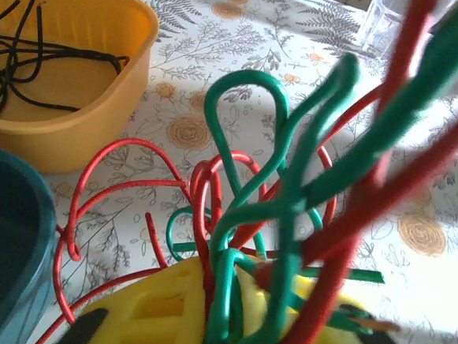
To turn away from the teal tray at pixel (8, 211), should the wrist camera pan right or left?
right
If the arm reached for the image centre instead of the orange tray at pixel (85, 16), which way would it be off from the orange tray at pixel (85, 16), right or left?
right
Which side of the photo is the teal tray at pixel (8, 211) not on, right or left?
right
